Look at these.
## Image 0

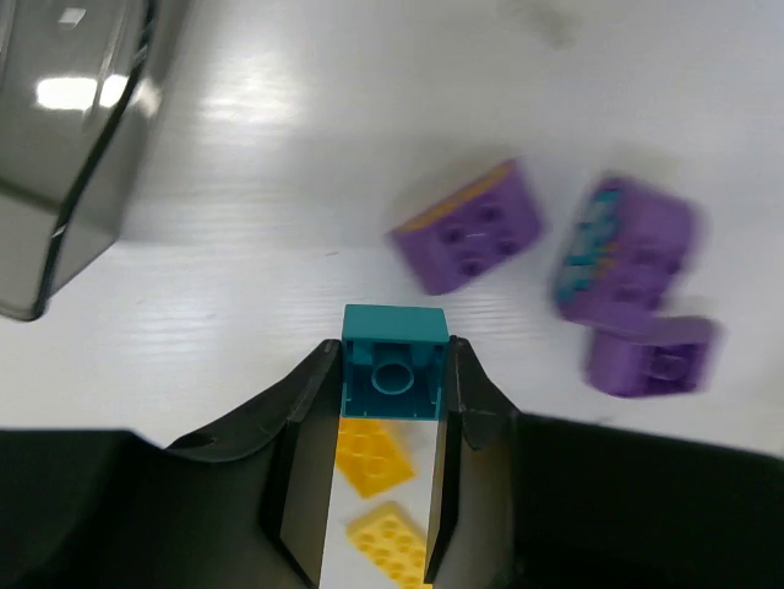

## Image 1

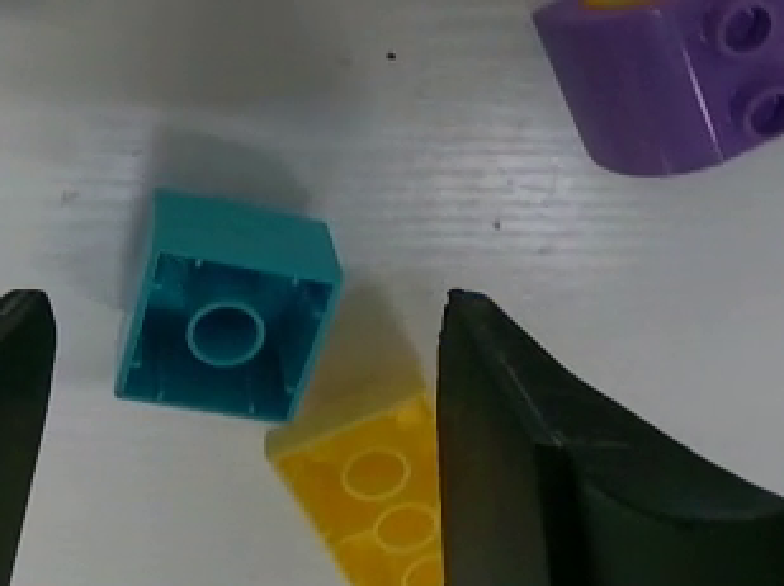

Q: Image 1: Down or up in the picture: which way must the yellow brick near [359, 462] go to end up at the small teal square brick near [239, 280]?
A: Up.
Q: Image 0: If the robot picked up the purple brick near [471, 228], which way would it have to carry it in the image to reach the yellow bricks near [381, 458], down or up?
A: Down.
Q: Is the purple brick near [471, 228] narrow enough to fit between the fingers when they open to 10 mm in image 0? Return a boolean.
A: False
